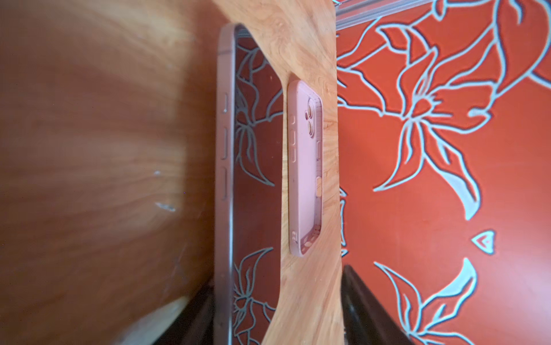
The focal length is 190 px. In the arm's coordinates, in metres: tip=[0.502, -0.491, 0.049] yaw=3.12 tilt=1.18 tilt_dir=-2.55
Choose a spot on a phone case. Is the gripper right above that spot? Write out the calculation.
Phone case: pixel (304, 178)
Going straight down, the gripper lands at: (233, 267)
Offset right in the picture ~ 0.098 m
Offset up in the picture ~ 0.049 m
Picture right, in the arm's axes = (cos(yaw), sin(yaw)) = (cos(3.12), sin(3.12)) = (-1.000, 0.022)
Picture up, in the arm's axes = (-sin(yaw), cos(yaw)) = (-0.022, -1.000)
Move = offset right * picture right + offset up * picture up = 0.098 * (-1.000, 0.022) + 0.049 * (-0.022, -1.000) = (-0.099, -0.047) m
New position = tip + move = (0.502, -0.491) + (-0.099, -0.047) = (0.403, -0.538) m
Distance to move = sqrt((-0.099)**2 + (-0.047)**2) = 0.110 m
Lined up (within 0.02 m)? 0.110 >= 0.02, so no
